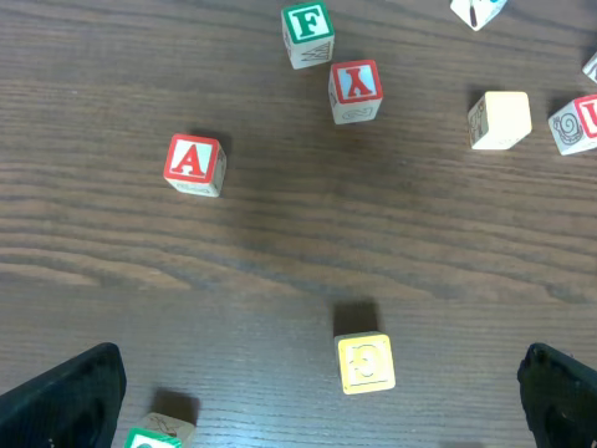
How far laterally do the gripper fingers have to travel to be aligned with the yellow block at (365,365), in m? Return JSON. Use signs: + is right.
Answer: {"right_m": 0.027}
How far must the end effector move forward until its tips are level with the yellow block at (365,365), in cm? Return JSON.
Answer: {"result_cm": 10.1}
